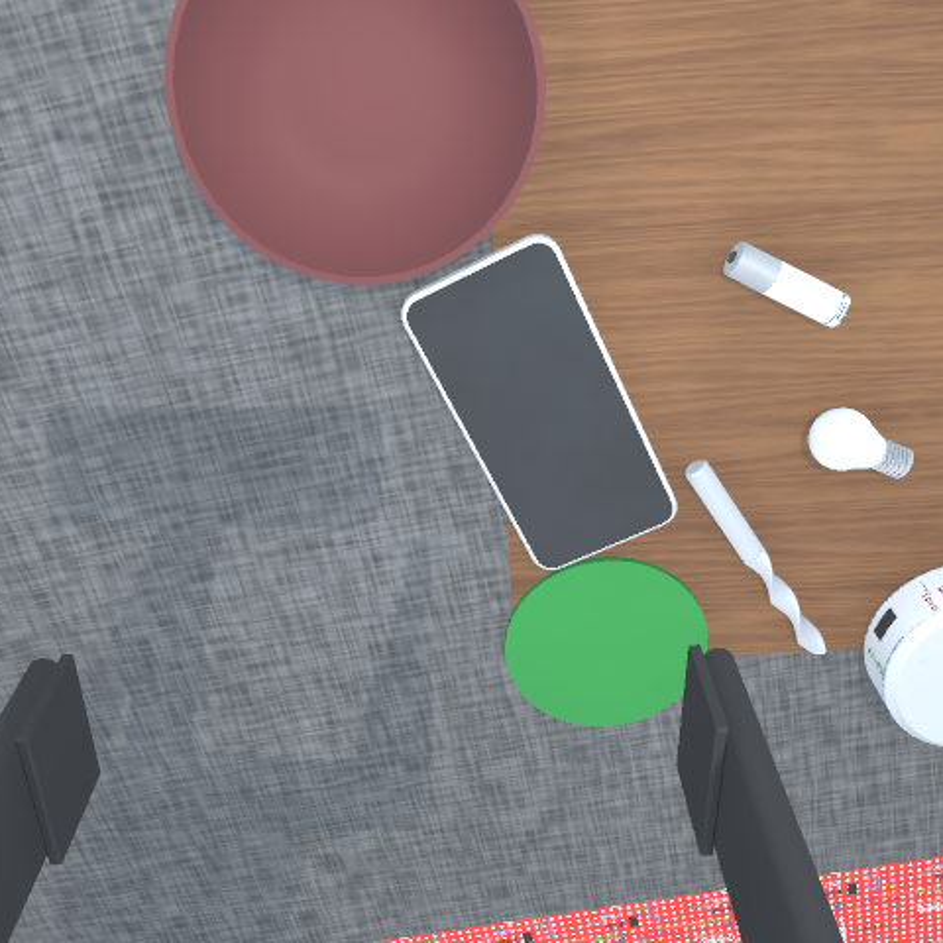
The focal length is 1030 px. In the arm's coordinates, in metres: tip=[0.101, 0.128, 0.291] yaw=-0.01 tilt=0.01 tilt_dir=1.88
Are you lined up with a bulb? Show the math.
Bulb: at (855, 444)
Where the gripper would land: (437, 193)
Error right in the image ≈ 0.166 m
Error up in the image ≈ -0.101 m
Image right, in the arm's axes = (cos(yaw), sin(yaw)) = (cos(-0.01), sin(-0.01)) = (1.000, -0.010)
Image up, in the arm's axes = (-sin(yaw), cos(yaw)) = (0.010, 1.000)
Move = error right × image right + error up × image up = 0.166 × (1.000, -0.010) + (-0.101) × (0.010, 1.000) = (0.165, -0.103) m
Target = tip + move = (0.101, 0.128) + (0.165, -0.103) = (0.266, 0.025) m
Distance to move = √(0.165² + (-0.103)²) = 0.195 m
Lined up (within 0.02 m)? 0.195 ≥ 0.02, so no
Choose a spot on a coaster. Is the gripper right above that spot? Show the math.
Coaster: at (604, 641)
Where the gripper would land: (437, 193)
Error right in the image ≈ 0.072 m
Error up in the image ≈ -0.212 m
Image right, in the arm's axes = (cos(yaw), sin(yaw)) = (cos(-0.01), sin(-0.01)) = (1.000, -0.010)
Image up, in the arm's axes = (-sin(yaw), cos(yaw)) = (0.010, 1.000)
Move = error right × image right + error up × image up = 0.072 × (1.000, -0.010) + (-0.212) × (0.010, 1.000) = (0.070, -0.213) m
Target = tip + move = (0.101, 0.128) + (0.070, -0.213) = (0.171, -0.085) m
Distance to move = √(0.070² + (-0.213)²) = 0.224 m
Lined up (within 0.02 m)? 0.224 ≥ 0.02, so no
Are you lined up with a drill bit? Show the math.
Drill bit: at (751, 551)
Where the gripper would land: (437, 193)
Error right in the image ≈ 0.134 m
Error up in the image ≈ -0.160 m
Image right, in the arm's axes = (cos(yaw), sin(yaw)) = (cos(-0.01), sin(-0.01)) = (1.000, -0.010)
Image up, in the arm's axes = (-sin(yaw), cos(yaw)) = (0.010, 1.000)
Move = error right × image right + error up × image up = 0.134 × (1.000, -0.010) + (-0.160) × (0.010, 1.000) = (0.132, -0.161) m
Target = tip + move = (0.101, 0.128) + (0.132, -0.161) = (0.233, -0.033) m
Distance to move = √(0.132² + (-0.161)²) = 0.208 m
Lined up (within 0.02 m)? 0.208 ≥ 0.02, so no
